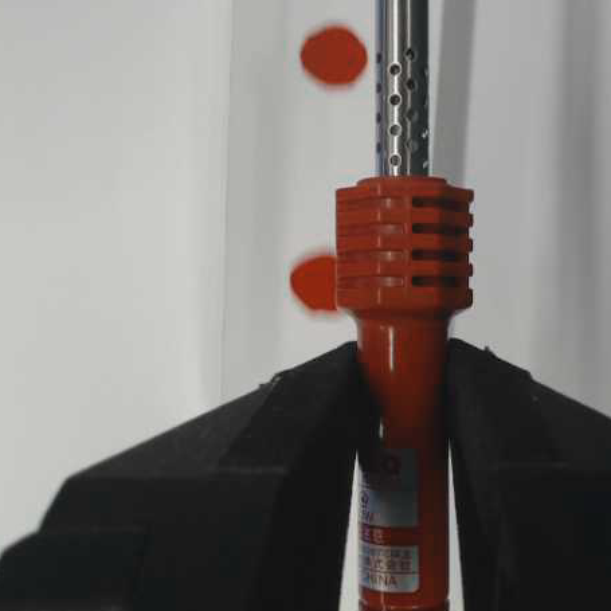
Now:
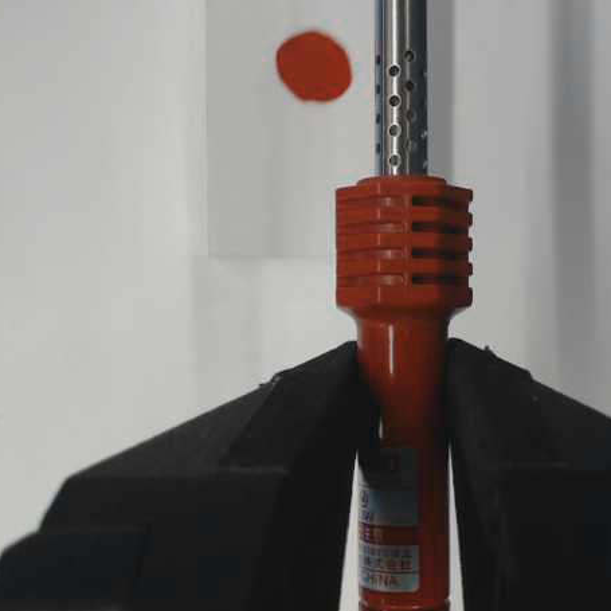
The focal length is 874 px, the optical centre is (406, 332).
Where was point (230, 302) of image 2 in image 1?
hidden
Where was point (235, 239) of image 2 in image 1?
hidden
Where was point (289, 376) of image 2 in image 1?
on the gripper
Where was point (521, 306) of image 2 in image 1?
hidden
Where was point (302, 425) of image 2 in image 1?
on the gripper
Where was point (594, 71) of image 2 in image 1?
[592, 274]
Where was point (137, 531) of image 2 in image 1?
on the gripper
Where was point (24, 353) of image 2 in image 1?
hidden
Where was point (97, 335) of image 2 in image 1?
hidden
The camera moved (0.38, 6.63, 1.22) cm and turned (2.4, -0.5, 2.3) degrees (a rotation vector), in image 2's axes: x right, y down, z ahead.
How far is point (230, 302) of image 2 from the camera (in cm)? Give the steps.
Match in image 1: hidden, so can't triangulate
Depth by eye ≈ 23.9 cm
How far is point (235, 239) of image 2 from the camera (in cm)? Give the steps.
Match in image 1: hidden, so can't triangulate
Depth by eye ≈ 23.5 cm
